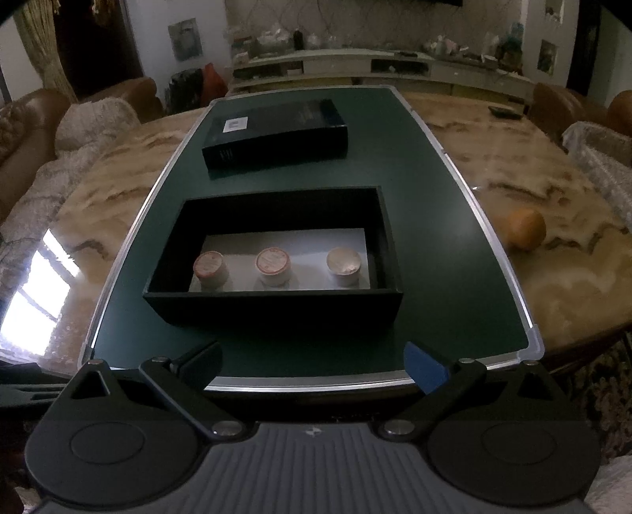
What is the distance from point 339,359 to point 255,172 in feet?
1.164

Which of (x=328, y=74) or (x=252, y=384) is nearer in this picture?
(x=252, y=384)

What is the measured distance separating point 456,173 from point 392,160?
0.387 feet

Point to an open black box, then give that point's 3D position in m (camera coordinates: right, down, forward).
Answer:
(271, 312), at (-0.040, 0.039, 0.285)

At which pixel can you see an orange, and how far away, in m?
[525,229], 0.334 m

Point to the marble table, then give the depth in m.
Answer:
(552, 237), 0.376 m

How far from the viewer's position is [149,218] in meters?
0.444

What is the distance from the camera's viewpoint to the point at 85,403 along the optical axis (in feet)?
0.173

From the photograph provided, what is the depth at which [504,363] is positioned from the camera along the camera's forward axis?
25.7 centimetres

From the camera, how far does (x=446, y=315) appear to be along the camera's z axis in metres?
0.303

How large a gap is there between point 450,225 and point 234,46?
80.10 inches

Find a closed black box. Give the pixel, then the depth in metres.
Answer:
(275, 134), 0.482 metres

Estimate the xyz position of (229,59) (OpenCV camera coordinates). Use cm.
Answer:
(-61.1, -155.0, 168.3)

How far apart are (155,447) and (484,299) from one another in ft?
1.160

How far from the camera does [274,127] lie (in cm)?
50.1

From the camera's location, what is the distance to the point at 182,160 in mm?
553

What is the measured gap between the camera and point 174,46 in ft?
5.126

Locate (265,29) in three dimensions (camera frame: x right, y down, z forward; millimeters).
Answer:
(-342, -1722, 1552)

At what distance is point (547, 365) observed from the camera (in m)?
0.276

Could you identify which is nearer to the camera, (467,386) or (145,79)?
(467,386)

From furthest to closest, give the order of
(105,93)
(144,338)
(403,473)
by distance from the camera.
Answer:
(105,93) → (144,338) → (403,473)
